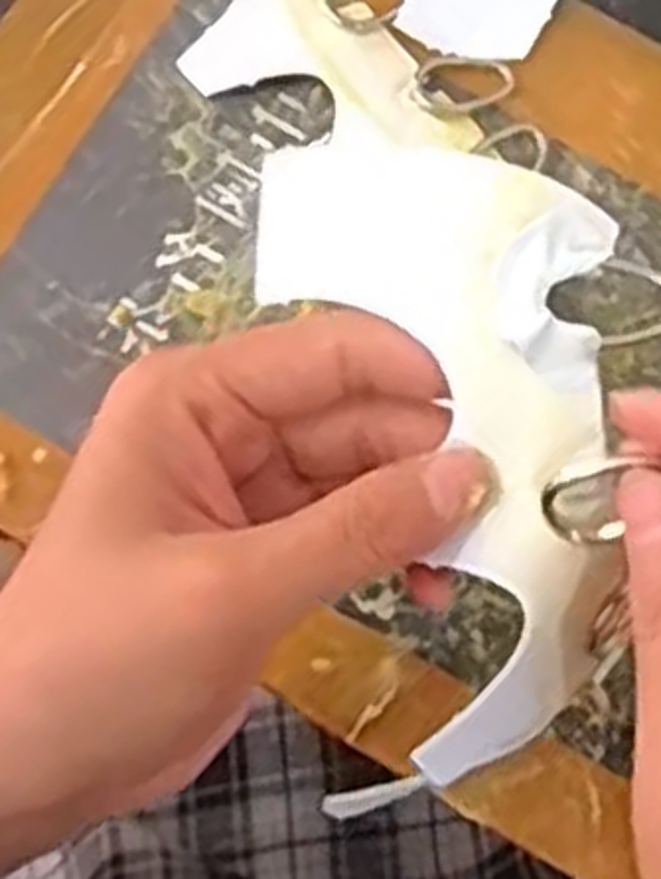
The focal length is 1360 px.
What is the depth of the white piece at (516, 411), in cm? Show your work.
Endpoints: (361, 130), (357, 815)
Real size ≈ 14.9 cm
Size in the image = √((361 − 357)² + (815 − 130)²) = 685 px
Depth = focal length × real size ÷ size in the image = 1360 × 14.9 ÷ 685 = 29.6 cm
